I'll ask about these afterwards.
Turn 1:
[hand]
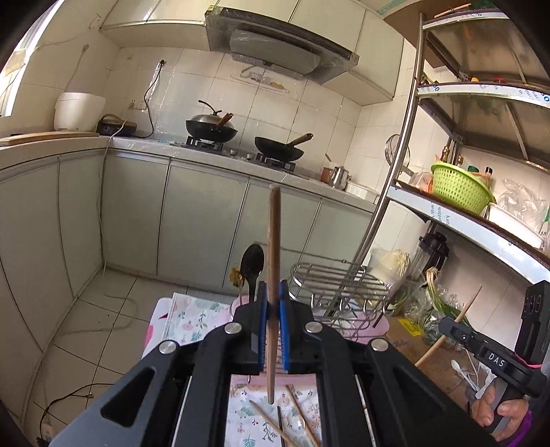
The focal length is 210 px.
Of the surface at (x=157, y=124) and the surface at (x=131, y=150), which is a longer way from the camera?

The surface at (x=157, y=124), by depth.

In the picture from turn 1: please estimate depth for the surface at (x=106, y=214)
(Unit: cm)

Estimated at 88.5 centimeters.

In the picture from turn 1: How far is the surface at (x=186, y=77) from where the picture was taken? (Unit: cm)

Maybe 113.1 centimeters.

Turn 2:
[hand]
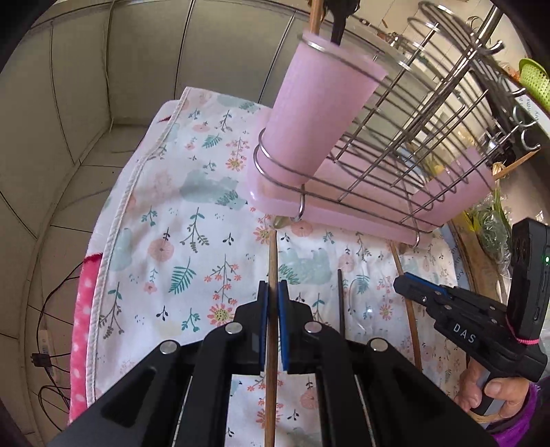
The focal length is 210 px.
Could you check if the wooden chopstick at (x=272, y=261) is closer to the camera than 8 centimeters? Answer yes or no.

no

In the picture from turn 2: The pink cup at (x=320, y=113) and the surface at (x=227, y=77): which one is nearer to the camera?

The pink cup at (x=320, y=113) is nearer.

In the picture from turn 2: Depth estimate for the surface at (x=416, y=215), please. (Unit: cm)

Depth: 22.5 centimeters.

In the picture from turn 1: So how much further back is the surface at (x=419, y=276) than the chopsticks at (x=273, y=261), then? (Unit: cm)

It's 51.9 centimeters farther away.

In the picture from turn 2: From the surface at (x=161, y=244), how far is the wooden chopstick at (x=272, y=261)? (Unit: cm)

About 9.3 centimeters apart.

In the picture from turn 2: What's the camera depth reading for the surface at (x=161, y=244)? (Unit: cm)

It's roughly 15.9 centimeters from the lens.

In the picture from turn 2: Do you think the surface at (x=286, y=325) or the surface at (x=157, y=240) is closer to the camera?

The surface at (x=286, y=325) is in front.

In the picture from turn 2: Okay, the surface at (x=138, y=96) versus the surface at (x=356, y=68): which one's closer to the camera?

The surface at (x=356, y=68), by the look of it.

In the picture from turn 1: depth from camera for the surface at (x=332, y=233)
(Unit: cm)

I'd say 120.4 centimeters.

